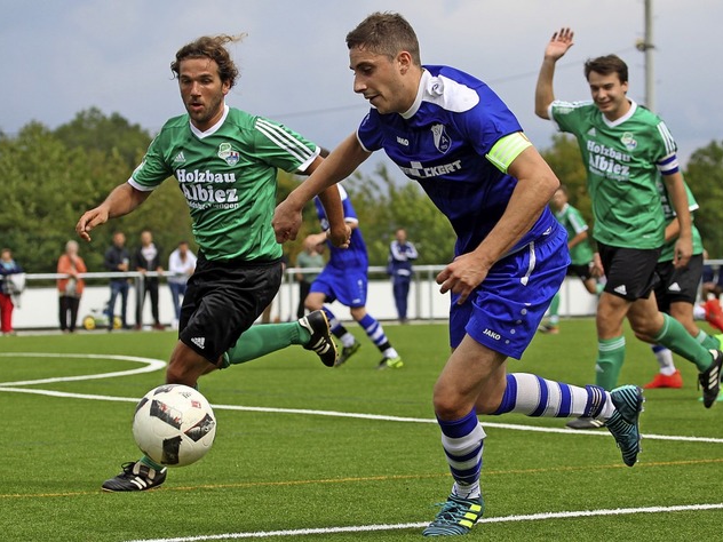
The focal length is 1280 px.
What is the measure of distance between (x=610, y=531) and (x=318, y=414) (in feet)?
17.7

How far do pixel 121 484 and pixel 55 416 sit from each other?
4.15 m

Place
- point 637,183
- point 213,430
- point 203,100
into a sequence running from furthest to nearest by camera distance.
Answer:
point 637,183 > point 203,100 > point 213,430

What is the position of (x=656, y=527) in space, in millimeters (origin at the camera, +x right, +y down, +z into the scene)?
(1254, 1094, 5430)

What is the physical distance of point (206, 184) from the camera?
7.61 metres

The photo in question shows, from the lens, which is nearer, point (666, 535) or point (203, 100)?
point (666, 535)

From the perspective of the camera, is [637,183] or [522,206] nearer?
[522,206]

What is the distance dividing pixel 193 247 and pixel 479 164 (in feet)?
131

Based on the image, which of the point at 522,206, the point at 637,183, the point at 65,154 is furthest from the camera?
the point at 65,154

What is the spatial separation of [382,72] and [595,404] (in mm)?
2042

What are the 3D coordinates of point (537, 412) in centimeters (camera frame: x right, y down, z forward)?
(84, 68, 613)

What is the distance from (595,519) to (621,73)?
4812 mm

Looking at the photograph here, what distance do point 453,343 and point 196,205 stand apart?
2.37 meters

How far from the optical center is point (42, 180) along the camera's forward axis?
63.2 m

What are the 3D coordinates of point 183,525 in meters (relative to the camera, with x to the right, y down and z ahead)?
(-0.78, 1.12, 5.60)

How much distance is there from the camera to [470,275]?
494cm

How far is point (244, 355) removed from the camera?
28.1 ft

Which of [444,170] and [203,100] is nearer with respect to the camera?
[444,170]

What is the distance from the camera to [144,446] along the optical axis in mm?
6254

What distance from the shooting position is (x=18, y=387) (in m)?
13.5

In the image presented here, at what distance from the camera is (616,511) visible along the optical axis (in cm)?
584

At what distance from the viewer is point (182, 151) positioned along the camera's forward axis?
7.63m

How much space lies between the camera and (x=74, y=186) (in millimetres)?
63906
